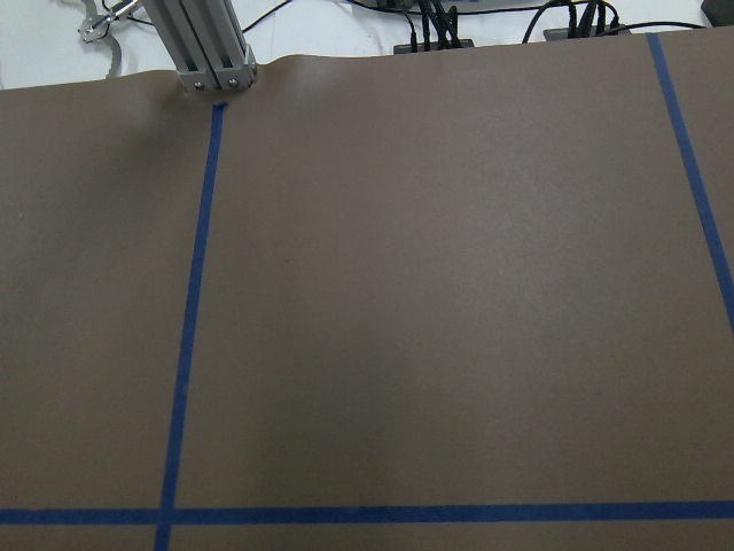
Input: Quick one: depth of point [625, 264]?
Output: ~0.395m
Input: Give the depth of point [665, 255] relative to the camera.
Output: ~0.395m
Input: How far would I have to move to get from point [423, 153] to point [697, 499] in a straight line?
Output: ~0.317m
